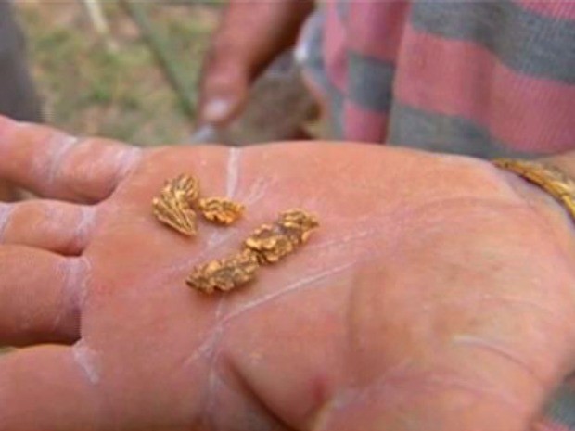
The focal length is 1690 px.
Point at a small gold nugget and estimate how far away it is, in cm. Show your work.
Position in the image: (281, 235)
Opposite edges: (254, 252), (315, 217)
Apparent span = √((315 - 254)² + (252 - 217)²) = 70 px
True span ≈ 1.5 cm
Distance = focal length · true span / apparent span = 1690 · 1.5 / 70 = 36.2 cm
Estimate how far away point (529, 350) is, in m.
0.319
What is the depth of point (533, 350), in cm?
31.9
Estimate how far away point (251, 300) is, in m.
0.349
